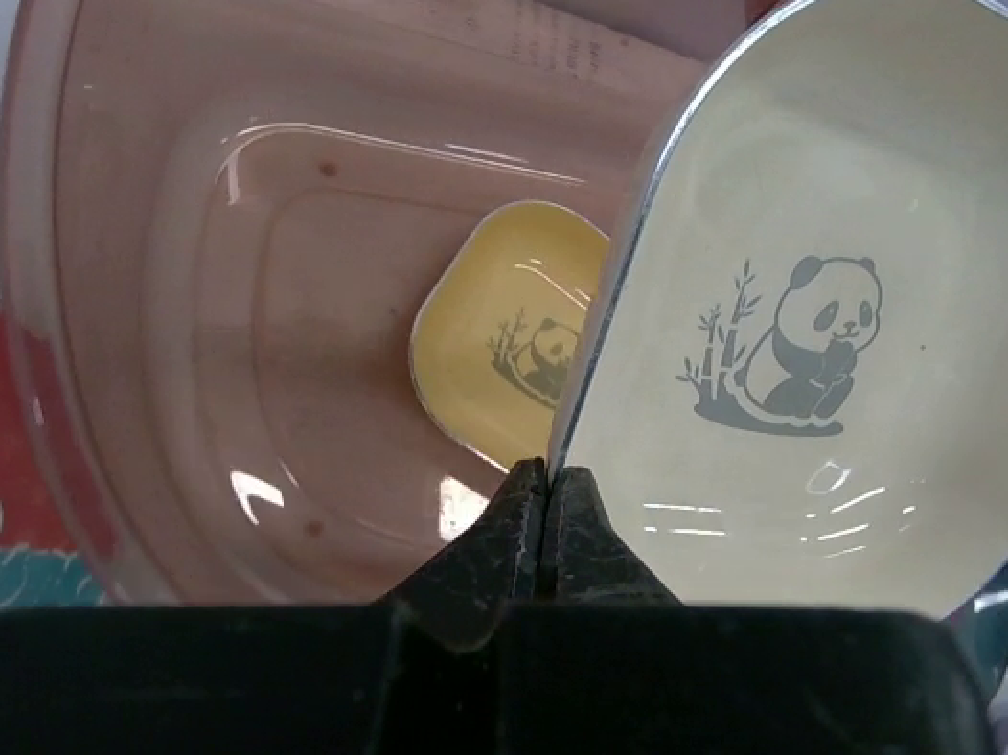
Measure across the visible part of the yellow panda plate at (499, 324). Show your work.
Physical size ≈ 13.4 cm
Edge pixels: (462, 442), (538, 201)
Size in the image = √((538 − 462)² + (442 − 201)²) = 253 px
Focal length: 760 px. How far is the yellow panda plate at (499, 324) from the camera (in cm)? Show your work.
Depth = focal length × physical size ÷ size in the image = 760 × 13.4 ÷ 253 = 40.3 cm
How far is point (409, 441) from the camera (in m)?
0.388
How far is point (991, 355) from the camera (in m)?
0.201
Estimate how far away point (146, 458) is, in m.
0.331
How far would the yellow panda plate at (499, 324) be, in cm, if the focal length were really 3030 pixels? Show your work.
Depth = focal length × physical size ÷ size in the image = 3030 × 13.4 ÷ 253 = 160.5 cm
